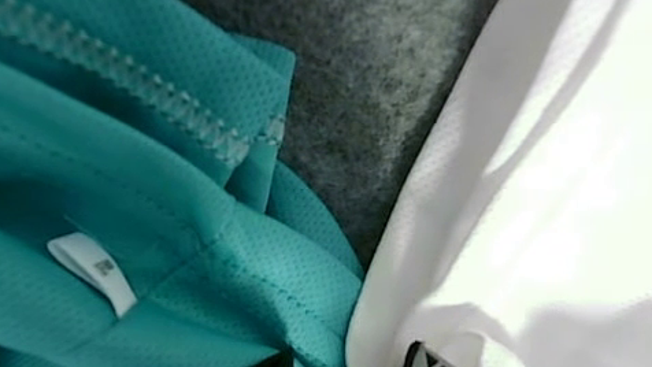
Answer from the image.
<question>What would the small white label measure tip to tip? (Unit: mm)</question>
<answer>about 17 mm</answer>
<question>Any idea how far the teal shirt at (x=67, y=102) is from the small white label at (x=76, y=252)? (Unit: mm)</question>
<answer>about 27 mm</answer>
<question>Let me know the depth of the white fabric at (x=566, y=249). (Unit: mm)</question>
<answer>about 128 mm</answer>
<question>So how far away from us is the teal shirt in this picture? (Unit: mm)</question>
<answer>about 95 mm</answer>
